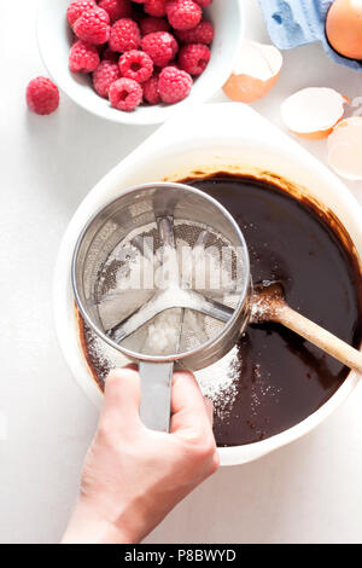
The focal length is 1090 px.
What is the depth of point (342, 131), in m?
0.68
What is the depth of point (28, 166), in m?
0.71
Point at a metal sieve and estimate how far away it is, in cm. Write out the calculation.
Location: (163, 299)
Edge pixels: (156, 183), (168, 427)
Span in the image = sqrt((168 - 156)^2 + (427 - 183)^2) = 244 px
Physical span: about 14.2 cm
Depth = focal length * physical span / span in the image = 1090 * 14.2 / 244 = 63.4 cm
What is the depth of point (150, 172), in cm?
66.7
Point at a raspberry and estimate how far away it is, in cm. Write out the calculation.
Location: (42, 96)
Edge pixels: (38, 77), (47, 114)
Span in the image = sqrt((47 - 38)^2 + (114 - 77)^2) = 38 px
Physical span: about 2.4 cm
Depth = focal length * physical span / span in the image = 1090 * 2.4 / 38 = 68.8 cm
